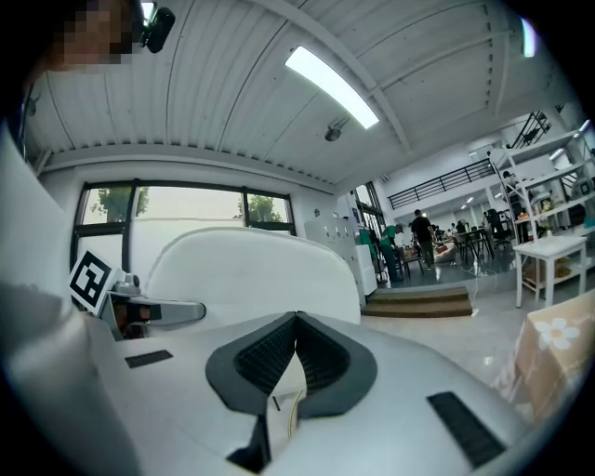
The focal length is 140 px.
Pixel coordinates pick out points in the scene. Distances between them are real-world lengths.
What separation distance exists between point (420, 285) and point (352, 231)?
1711 mm

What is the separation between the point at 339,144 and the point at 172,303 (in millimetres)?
2570

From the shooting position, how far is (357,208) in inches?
157.93

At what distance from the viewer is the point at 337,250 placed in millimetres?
2199

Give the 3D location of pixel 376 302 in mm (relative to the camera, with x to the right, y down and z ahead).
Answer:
(1488, 1138, 2325)

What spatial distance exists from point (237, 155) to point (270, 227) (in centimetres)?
124.1

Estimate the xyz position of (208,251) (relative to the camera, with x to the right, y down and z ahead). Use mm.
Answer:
(-142, 15, 202)

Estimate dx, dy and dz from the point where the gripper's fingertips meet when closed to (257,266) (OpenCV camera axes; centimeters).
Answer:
(-6.3, -1.1, 12.7)

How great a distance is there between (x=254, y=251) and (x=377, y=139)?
8.967 feet

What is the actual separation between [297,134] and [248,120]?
0.680 meters

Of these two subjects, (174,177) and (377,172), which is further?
(377,172)

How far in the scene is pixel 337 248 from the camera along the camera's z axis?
220.9cm

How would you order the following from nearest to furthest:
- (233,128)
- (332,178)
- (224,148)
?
(233,128) → (224,148) → (332,178)

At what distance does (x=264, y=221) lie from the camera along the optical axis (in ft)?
7.630

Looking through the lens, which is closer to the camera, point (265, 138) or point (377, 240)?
point (265, 138)

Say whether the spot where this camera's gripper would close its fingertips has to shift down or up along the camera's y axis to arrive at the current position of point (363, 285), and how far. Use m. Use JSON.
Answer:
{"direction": "down", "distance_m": 0.782}

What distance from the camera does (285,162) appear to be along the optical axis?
2.193 metres

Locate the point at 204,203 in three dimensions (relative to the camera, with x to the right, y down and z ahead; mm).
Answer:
(-1373, -578, 1822)

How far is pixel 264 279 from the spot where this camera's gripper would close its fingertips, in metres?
0.138

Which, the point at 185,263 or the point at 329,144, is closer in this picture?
the point at 185,263

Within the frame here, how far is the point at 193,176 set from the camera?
5.148 ft

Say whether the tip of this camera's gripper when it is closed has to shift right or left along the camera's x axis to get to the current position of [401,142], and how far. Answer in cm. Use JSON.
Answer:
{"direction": "right", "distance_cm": 186.3}

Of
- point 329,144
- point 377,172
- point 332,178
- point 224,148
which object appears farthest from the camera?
point 332,178

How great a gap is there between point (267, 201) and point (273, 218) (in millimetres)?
343

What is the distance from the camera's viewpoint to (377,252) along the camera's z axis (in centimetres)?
338.3

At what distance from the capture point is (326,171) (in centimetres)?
265.0

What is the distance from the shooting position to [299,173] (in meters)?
2.560
